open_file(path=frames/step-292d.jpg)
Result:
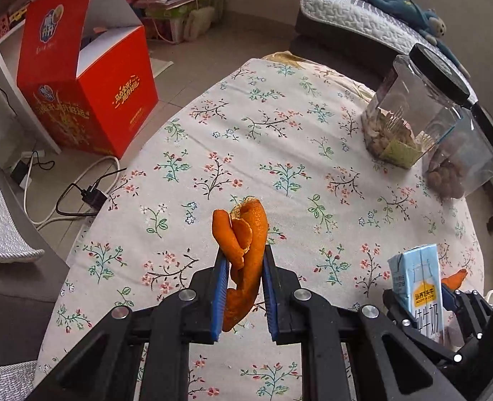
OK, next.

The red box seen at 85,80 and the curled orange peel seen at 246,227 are 44.5 cm apart.
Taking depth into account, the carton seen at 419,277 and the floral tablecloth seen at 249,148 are 22.9 cm apart.
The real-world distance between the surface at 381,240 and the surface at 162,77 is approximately 84.2 cm.
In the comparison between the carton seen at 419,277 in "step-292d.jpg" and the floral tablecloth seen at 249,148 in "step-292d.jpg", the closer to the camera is the carton.
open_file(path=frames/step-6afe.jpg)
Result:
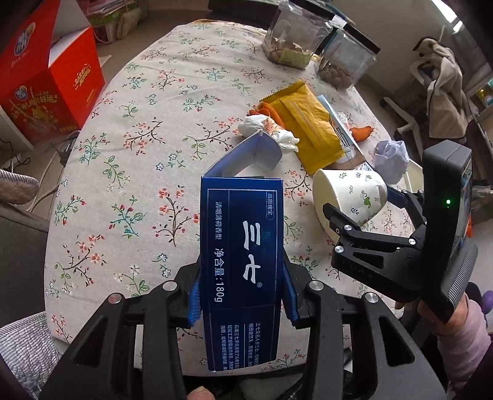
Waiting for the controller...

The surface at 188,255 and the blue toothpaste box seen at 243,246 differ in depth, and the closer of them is the blue toothpaste box seen at 243,246.
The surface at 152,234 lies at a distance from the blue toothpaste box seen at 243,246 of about 12.2 cm.
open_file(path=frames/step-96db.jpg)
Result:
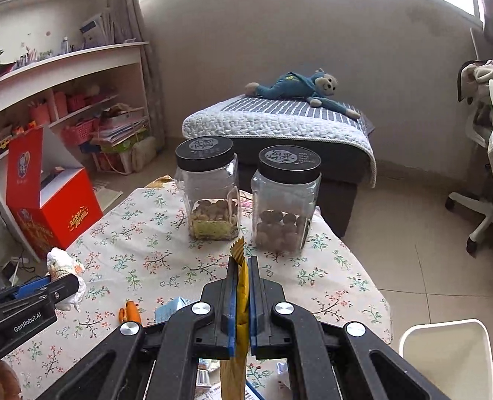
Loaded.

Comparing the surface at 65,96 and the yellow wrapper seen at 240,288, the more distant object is the surface at 65,96.
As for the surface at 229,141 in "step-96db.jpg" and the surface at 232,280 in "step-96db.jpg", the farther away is the surface at 229,141 in "step-96db.jpg".
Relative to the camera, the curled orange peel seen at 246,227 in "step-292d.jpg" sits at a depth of 10.4 cm.
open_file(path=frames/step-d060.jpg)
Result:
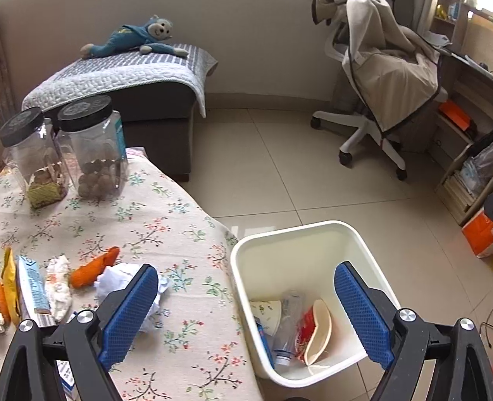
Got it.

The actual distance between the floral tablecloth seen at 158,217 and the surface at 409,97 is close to 86.0 cm.
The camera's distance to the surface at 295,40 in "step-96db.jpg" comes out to 88.9 cm.
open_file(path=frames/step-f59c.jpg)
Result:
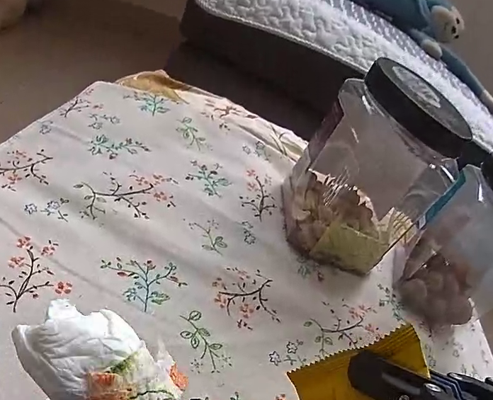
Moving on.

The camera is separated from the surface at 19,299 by 22.9 cm.
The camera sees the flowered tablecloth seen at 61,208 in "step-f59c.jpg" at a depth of 29.6 cm.
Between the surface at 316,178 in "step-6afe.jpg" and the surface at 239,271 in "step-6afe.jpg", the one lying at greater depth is the surface at 316,178 in "step-6afe.jpg".
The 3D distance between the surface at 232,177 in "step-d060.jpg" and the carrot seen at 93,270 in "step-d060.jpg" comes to 62.8 cm.
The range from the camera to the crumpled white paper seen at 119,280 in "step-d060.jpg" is 20.6 cm.
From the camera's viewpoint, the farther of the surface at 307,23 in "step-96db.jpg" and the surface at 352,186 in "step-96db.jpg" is the surface at 307,23 in "step-96db.jpg".
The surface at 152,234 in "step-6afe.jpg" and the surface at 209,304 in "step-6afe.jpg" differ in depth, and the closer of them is the surface at 209,304 in "step-6afe.jpg".
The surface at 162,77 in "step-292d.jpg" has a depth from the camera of 69.6 cm.
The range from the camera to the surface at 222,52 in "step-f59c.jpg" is 63.6 cm.
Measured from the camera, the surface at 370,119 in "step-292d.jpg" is 26.8 cm away.
